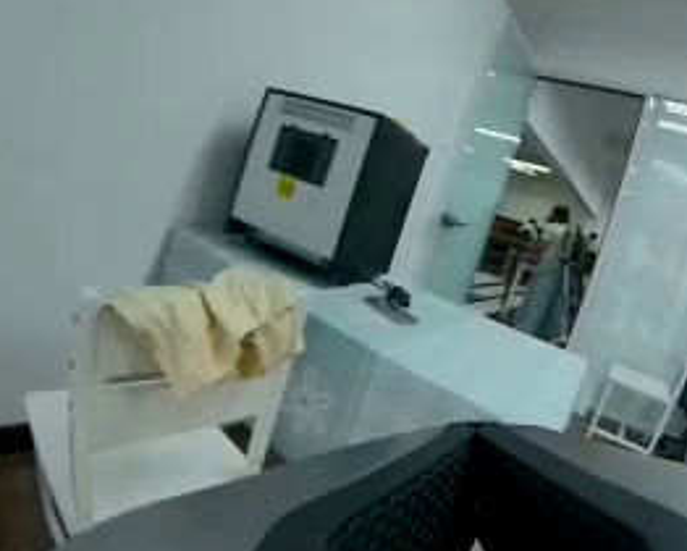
Any garment in view?
Answer:
Yep.
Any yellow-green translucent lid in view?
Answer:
Nope.
If I'm looking through this camera, how far away is the spot at (433, 38)? Reply in plain English.
Answer:
The scene depth at the spot at (433, 38) is 5.7 feet.
How far away does the spot at (237, 122) sit from the point where this was shot? Reply in plain English.
Answer:
The spot at (237, 122) has a depth from the camera of 4.3 feet.
